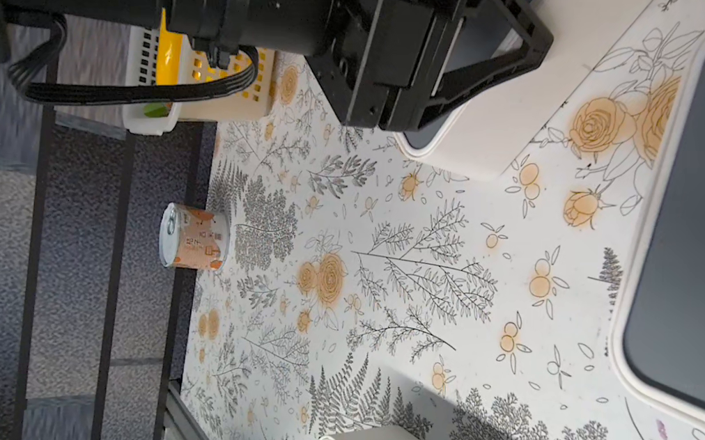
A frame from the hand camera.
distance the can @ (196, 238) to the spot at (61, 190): 20.1 cm.
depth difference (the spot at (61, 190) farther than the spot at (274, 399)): 18.8 cm.
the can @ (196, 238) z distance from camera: 60.1 cm.
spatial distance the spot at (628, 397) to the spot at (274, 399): 35.7 cm.
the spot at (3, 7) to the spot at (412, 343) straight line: 26.0 cm.
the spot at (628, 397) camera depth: 19.9 cm.
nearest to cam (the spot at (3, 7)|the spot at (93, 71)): The spot at (3, 7).
